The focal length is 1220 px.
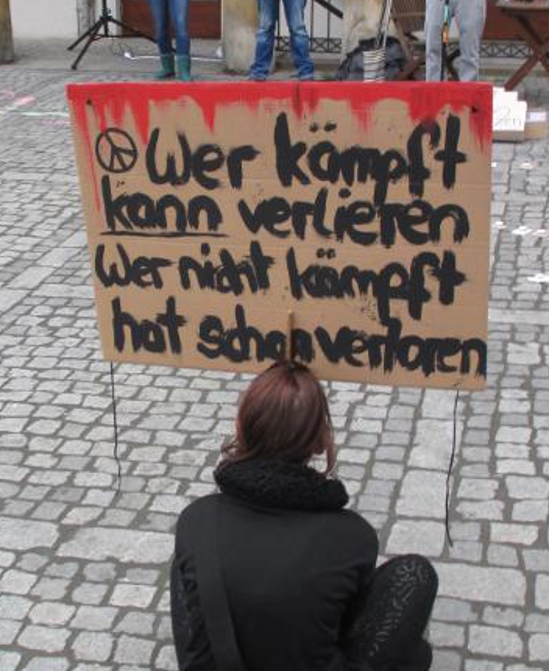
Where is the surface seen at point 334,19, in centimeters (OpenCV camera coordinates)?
(66, -346, 1351)

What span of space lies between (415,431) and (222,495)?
205 centimetres

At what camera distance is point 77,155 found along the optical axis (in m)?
3.74

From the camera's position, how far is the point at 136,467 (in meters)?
4.39

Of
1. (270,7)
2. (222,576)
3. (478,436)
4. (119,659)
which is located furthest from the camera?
(270,7)

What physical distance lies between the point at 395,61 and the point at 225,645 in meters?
8.72

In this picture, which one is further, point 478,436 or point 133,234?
point 478,436

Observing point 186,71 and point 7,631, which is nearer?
point 7,631

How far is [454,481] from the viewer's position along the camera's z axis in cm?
426

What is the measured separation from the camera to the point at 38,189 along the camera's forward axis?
821 cm

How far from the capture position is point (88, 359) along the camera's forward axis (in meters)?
5.36

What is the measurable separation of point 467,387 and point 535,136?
616cm

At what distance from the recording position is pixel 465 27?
9844 mm

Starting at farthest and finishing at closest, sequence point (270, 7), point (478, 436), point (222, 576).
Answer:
point (270, 7) → point (478, 436) → point (222, 576)

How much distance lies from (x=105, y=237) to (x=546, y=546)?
1670mm

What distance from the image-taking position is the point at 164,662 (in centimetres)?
331

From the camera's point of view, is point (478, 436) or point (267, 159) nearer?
point (267, 159)

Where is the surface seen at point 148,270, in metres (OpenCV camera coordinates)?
(-0.38, -0.20, 3.75)

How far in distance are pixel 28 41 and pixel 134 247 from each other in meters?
11.5

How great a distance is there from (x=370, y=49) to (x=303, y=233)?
294 inches

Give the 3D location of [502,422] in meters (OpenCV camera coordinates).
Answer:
(0.88, 0.33, 4.70)

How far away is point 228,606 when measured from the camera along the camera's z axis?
2507 mm

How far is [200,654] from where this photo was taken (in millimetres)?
2611
